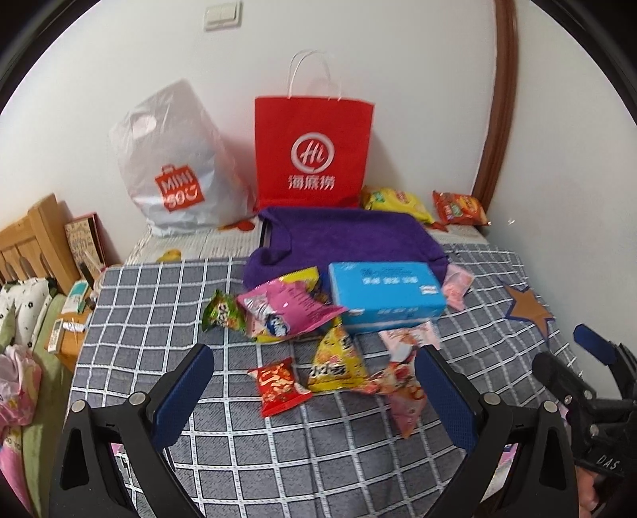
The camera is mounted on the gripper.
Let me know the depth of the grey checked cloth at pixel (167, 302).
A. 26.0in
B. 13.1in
B. 13.1in
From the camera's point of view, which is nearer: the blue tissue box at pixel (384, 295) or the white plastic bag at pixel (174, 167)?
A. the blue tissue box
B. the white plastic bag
A. the blue tissue box
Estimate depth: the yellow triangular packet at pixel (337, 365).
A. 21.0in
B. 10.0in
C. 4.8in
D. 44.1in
B. 10.0in
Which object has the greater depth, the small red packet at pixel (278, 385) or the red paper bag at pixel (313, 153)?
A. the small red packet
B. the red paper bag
B. the red paper bag
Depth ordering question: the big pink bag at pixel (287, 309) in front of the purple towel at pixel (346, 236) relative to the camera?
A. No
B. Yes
B. Yes
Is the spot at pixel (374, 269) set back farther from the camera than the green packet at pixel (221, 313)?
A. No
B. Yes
B. Yes
